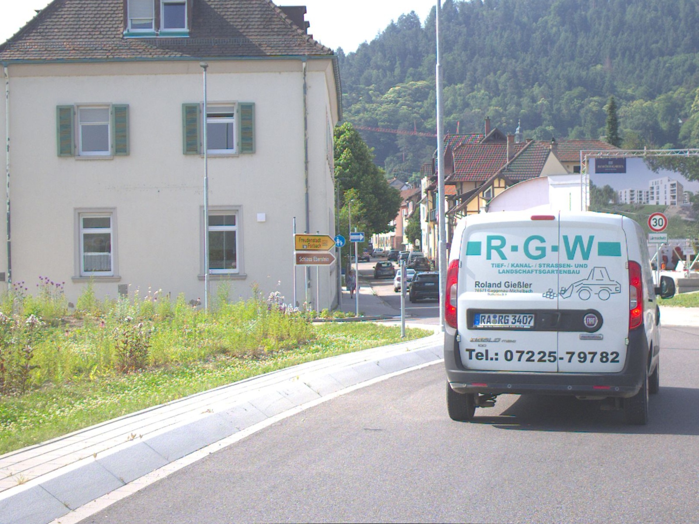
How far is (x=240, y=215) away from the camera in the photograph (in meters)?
50.6

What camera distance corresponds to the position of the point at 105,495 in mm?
9062

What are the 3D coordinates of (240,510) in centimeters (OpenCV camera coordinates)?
(-63, 143, 868)

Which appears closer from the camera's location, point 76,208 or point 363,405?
point 363,405

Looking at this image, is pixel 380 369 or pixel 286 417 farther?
pixel 380 369

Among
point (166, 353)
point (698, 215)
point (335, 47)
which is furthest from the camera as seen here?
point (698, 215)

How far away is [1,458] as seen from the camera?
9753 millimetres

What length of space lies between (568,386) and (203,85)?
3936cm

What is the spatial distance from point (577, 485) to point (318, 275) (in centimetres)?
4078

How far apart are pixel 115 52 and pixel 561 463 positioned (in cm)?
4146

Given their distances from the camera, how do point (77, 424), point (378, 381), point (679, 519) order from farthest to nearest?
point (378, 381), point (77, 424), point (679, 519)

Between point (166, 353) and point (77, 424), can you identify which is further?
point (166, 353)

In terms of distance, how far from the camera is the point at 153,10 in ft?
167

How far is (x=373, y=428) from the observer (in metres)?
12.7

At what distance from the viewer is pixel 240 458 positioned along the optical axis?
10889 mm

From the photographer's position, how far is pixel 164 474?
10011 millimetres

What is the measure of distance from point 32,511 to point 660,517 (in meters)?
3.50

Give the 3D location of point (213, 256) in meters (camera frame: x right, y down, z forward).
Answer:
(-4.56, -0.16, 50.37)

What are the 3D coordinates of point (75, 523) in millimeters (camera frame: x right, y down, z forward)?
(-1521, 1439, 8326)

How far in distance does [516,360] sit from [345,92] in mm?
46476

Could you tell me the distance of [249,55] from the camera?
4996cm

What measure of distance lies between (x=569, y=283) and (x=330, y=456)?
2612 mm

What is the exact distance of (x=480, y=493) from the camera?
9.37 metres
